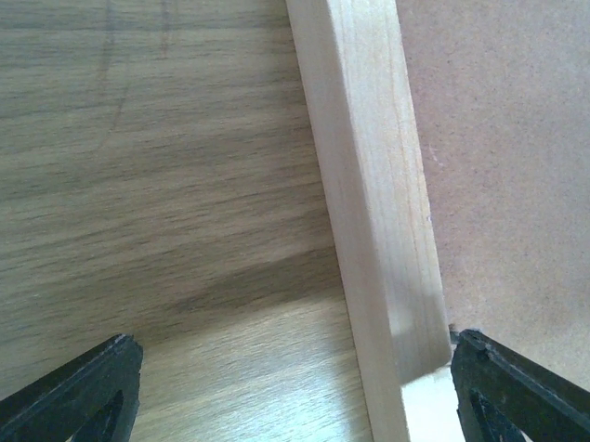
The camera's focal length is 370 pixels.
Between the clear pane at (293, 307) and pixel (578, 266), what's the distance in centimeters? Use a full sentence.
There isn't a clear pane in this view.
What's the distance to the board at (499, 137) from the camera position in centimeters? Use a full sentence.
From where the picture was taken, the board at (499, 137) is about 12.2 cm away.
